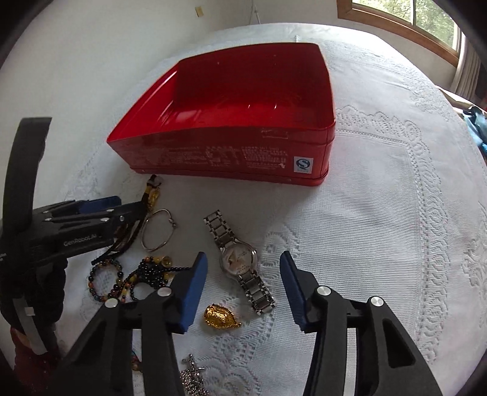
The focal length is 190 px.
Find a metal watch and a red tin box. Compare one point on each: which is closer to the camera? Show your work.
Metal watch: at (239, 256), depth ≈ 14.5 cm
Red tin box: at (249, 111), depth ≈ 22.8 cm
Compare the depths: 14.5 < 22.8
Answer: metal watch
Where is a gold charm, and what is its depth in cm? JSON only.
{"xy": [218, 316], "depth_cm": 12.5}
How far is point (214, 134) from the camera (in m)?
0.132
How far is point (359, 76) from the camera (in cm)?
23.0
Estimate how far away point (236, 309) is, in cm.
12.9
